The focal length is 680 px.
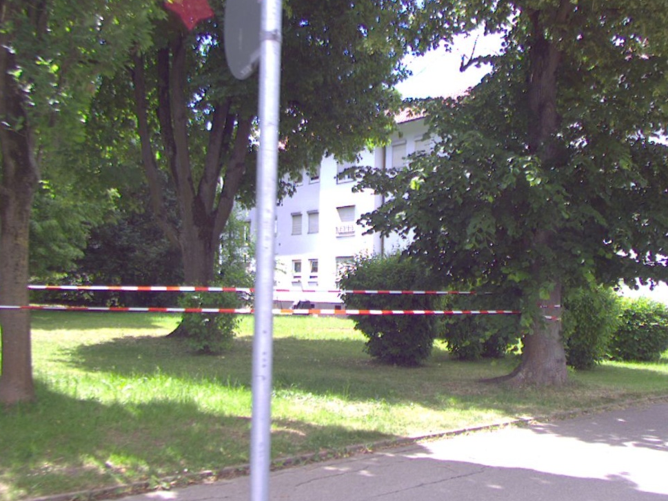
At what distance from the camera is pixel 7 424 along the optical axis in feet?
18.8

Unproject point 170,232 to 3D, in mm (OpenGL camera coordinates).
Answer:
(-3955, 416, -16599)

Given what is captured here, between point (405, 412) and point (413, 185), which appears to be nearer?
point (405, 412)

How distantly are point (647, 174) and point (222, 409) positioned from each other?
7.26m

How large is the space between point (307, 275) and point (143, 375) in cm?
2804

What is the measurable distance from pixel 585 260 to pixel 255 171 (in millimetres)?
10143

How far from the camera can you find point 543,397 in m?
9.24

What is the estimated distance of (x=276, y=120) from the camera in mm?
2650

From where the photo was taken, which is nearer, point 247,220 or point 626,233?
point 626,233

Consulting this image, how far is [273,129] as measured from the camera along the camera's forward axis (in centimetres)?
265

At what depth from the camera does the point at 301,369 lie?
1183 centimetres

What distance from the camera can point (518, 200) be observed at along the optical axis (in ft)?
35.2

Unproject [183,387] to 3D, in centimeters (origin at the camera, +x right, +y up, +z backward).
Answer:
(-188, -165, -845)

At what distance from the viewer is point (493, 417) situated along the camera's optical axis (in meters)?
7.67

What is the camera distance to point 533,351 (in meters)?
10.7

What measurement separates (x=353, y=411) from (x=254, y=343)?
898cm

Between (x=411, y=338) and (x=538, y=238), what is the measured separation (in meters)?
4.01

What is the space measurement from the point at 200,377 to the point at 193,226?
7.04m

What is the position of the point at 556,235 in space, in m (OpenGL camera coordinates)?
(3.40, 0.21, -10.55)

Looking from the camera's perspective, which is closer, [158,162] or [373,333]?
[373,333]

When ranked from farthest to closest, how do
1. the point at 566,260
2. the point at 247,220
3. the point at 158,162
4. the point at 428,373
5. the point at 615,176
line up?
the point at 247,220, the point at 158,162, the point at 428,373, the point at 566,260, the point at 615,176

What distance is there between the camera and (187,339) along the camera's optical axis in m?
14.4

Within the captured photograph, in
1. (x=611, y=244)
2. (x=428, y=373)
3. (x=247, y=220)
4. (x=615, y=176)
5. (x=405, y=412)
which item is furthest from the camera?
(x=247, y=220)
